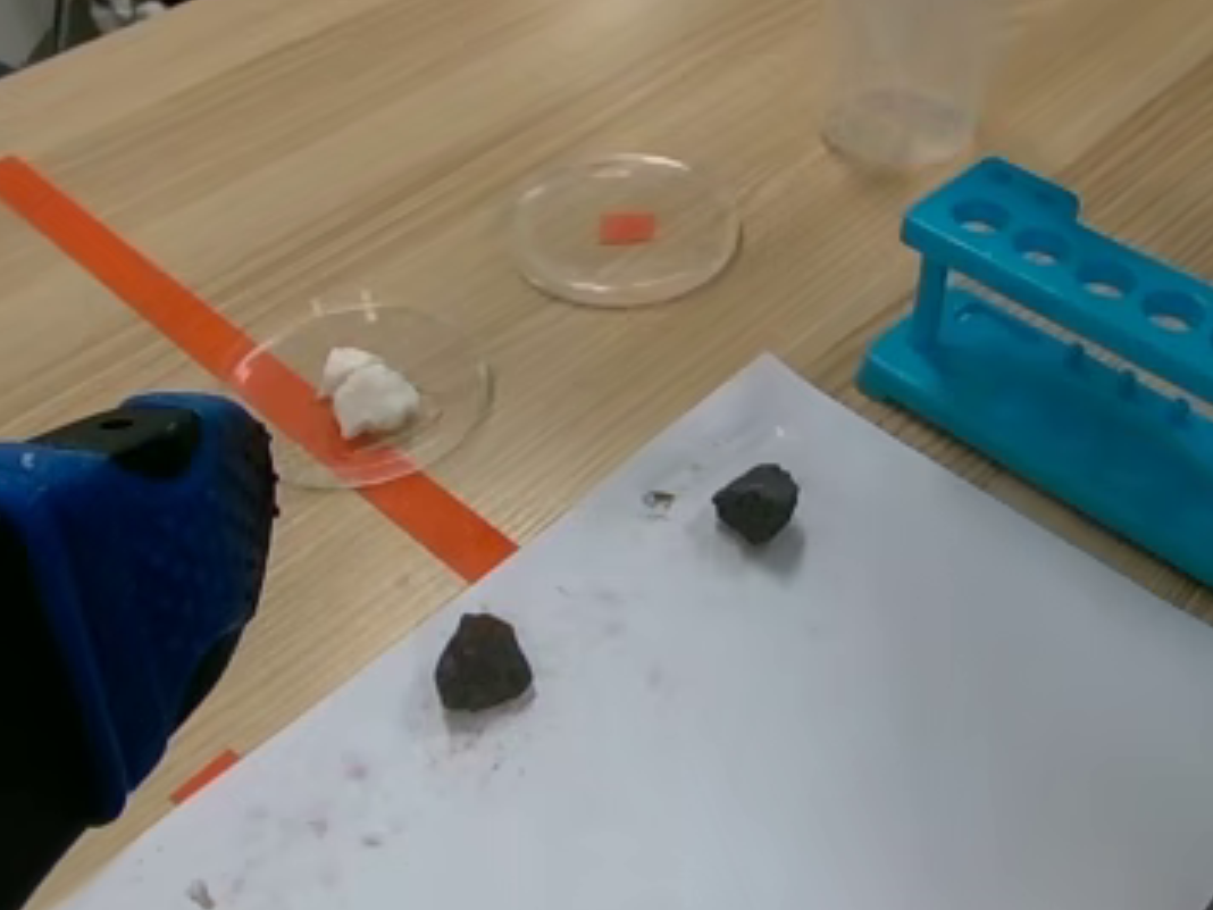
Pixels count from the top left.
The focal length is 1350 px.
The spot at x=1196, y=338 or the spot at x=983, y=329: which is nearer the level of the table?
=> the spot at x=983, y=329
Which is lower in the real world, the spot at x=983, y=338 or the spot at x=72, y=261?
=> the spot at x=72, y=261
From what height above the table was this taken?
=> 0.316 metres
